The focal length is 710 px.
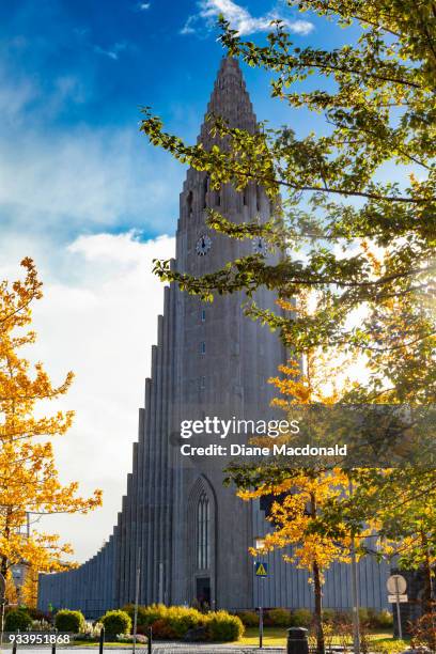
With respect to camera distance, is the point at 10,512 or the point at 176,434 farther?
the point at 176,434

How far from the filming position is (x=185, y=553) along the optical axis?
6269cm

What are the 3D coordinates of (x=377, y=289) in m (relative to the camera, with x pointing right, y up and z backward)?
(2.75, 0.65, -12.23)

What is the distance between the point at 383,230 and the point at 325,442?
4.22 m

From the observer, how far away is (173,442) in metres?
66.3

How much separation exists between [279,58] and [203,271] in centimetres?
5799

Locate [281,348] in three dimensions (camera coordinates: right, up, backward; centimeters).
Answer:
(639, -220, -7138)

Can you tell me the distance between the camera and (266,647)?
29250mm

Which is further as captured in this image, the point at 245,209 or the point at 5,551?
the point at 245,209

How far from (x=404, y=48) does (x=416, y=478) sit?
7.41m

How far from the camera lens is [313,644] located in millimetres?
23781

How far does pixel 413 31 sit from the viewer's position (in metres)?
10.2

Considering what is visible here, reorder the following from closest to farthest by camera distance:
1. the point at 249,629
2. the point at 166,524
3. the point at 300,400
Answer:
the point at 300,400 < the point at 249,629 < the point at 166,524

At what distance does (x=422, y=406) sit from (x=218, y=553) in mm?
50281

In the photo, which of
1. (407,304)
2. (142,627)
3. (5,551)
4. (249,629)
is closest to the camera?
(407,304)

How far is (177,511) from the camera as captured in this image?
6412 cm

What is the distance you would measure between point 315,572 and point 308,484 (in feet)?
10.8

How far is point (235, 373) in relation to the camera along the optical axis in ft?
211

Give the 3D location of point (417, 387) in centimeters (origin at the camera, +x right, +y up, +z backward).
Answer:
(358, -108, -1277)

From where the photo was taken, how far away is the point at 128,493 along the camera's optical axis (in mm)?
68375

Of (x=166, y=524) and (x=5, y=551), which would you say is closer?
(x=5, y=551)

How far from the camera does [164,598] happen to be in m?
62.3

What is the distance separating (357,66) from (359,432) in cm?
651
